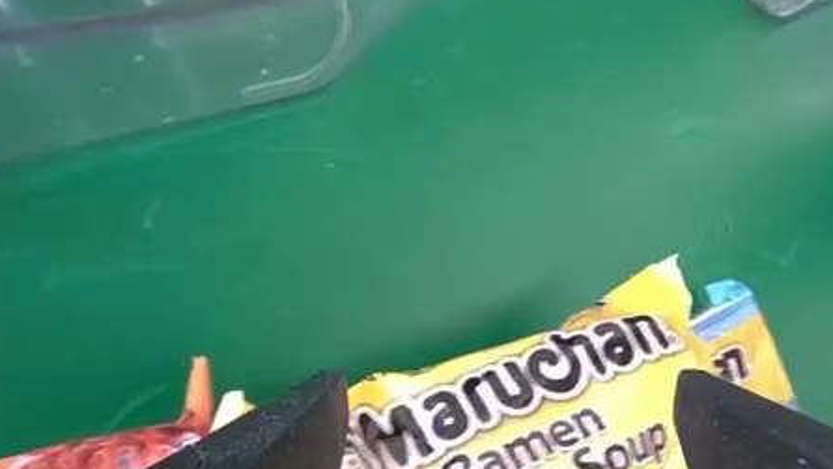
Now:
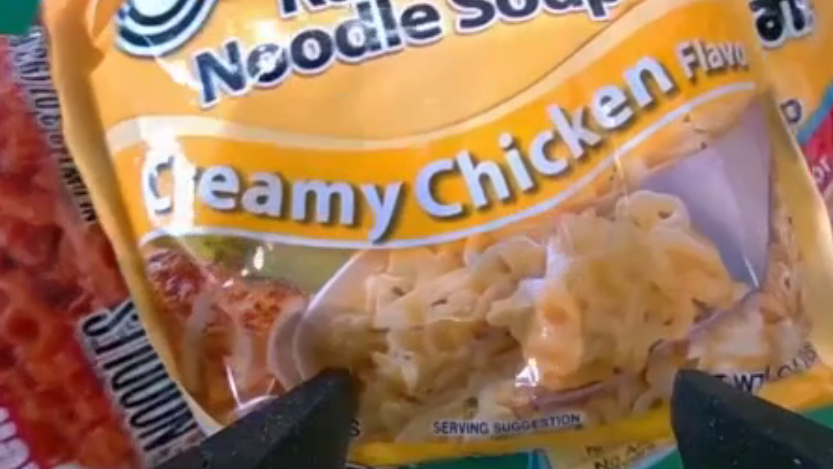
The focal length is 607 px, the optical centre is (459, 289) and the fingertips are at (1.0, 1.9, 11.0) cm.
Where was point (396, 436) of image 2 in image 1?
out of view
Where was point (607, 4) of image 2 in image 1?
[661, 452]
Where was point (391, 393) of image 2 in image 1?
out of view
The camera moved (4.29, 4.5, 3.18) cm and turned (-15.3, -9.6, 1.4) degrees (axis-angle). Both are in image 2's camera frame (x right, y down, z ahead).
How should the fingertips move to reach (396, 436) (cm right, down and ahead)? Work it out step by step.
Same point in image 1: out of view, so can't triangulate
Estimated depth ~ 10.7 cm
Right of the camera = (x - centre x) * depth / focal length = (396 - 459) * 10.7 / 607 = -1.1 cm
Down from the camera = (y - centre y) * depth / focal length = (436 - 289) * 10.7 / 607 = 2.6 cm
Offset = (right, down, depth) - fingertips = (-1.1, 2.6, 10.7) - (1.0, 1.9, 11.0) = (-2.1, 0.7, -0.3) cm
If I closed now, would that point be between the fingertips? maybe
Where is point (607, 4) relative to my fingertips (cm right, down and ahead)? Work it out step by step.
Same point in image 1: (661, 452)
Lens distortion: small
Without the rotation = (661, 452) rotated by (15.3, 9.6, -1.4) degrees = (775, 285)
Shift in y = 285 - 4 = 281 px
Pixels from centre = 285 - 289 = -4 px
Depth = (focal length * move down - pixels from centre * move ahead) / shift = (607 * 4.5 - (-4) * 3.18) / 281 = (2731.5 - (-12.72)) / 281 = 2744.22 / 281 = 9.8 cm
Right of the camera = (x - centre x) * depth / focal length = (607 - 459) * 9.8 / 607 = 2.4 cm
Down from the camera = (y - centre y) * depth / focal length = (4 - 289) * 9.8 / 607 = -4.6 cm
Offset = (right, down, depth) - fingertips = (2.4, -4.6, 9.8) - (1.0, 1.9, 11.0) = (1.4, -6.5, -1.2) cm
If I closed now, would that point be between the fingertips? no
